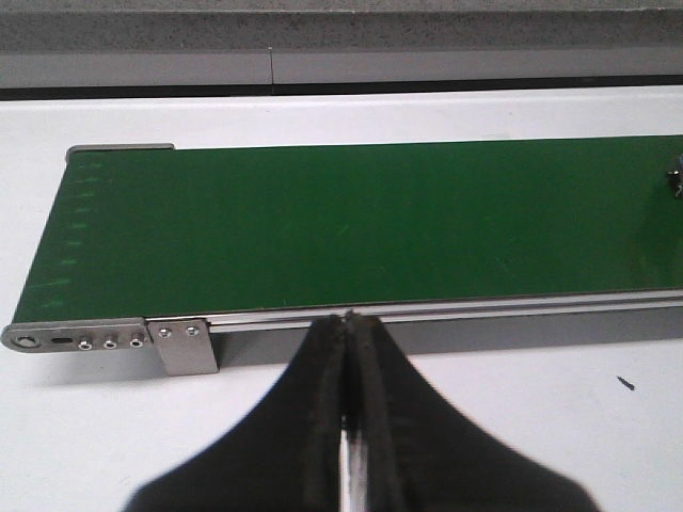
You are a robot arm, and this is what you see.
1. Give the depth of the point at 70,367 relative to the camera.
37 centimeters.
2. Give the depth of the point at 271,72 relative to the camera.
56 centimeters.
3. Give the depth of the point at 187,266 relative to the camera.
34 centimeters.
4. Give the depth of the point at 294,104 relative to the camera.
57 centimeters.
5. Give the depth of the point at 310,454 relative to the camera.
7 centimeters.
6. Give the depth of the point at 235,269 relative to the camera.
34 centimeters.
